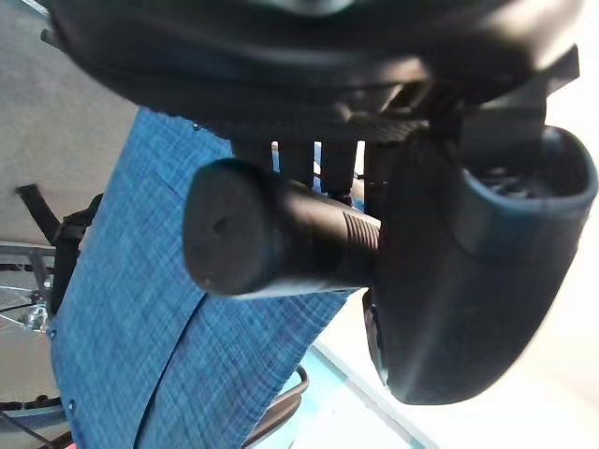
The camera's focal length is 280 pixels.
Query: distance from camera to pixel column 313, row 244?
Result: 0.071 meters
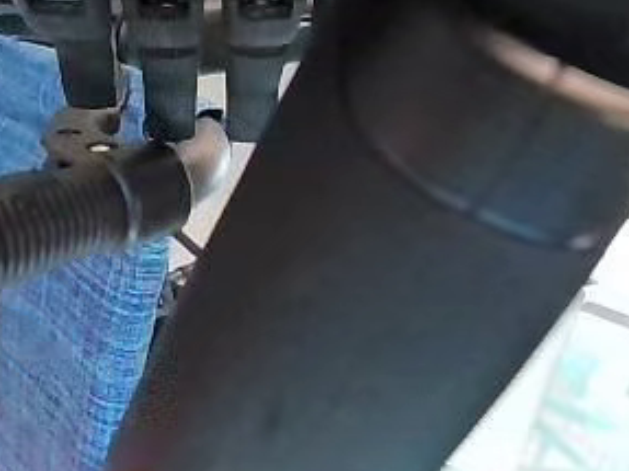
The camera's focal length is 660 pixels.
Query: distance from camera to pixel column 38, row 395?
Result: 0.326 meters
